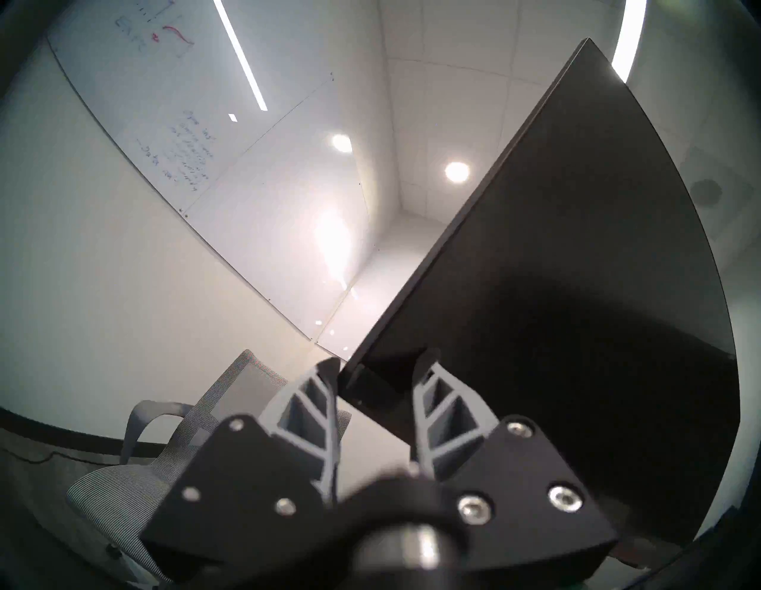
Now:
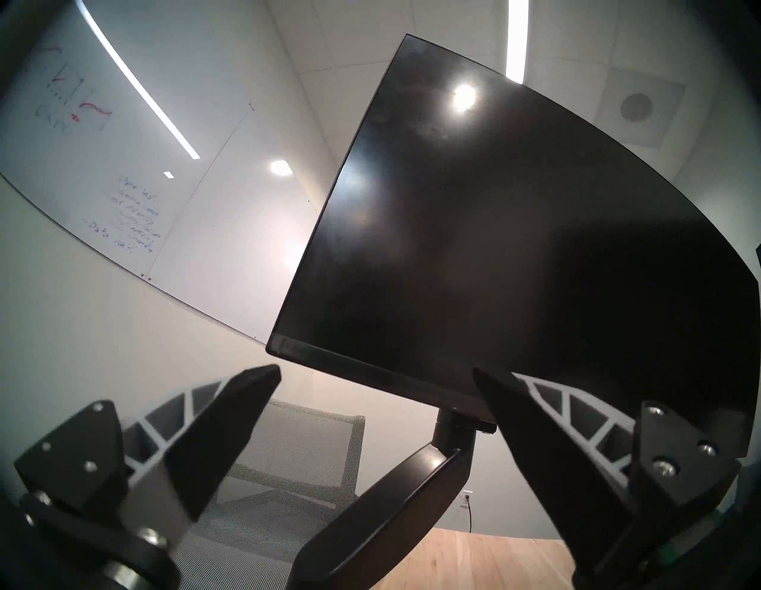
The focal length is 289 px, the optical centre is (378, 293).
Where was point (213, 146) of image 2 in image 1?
[285, 103]
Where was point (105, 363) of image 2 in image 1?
[119, 284]
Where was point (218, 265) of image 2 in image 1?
[255, 221]
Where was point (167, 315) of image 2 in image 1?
[192, 256]
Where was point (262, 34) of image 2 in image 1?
[362, 8]
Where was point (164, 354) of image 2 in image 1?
[178, 292]
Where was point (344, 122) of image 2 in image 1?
[417, 117]
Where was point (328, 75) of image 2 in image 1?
[415, 67]
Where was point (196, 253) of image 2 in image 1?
[237, 204]
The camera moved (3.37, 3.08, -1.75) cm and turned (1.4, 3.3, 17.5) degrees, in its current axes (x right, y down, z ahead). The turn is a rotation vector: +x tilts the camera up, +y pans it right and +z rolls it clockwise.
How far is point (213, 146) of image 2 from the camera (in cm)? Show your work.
In image 1: (285, 103)
Lens distortion: too large to triangulate
Depth by eye ≈ 139.4 cm
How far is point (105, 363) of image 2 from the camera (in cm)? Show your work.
In image 1: (119, 284)
Lens distortion: too large to triangulate
Depth by eye ≈ 97.9 cm
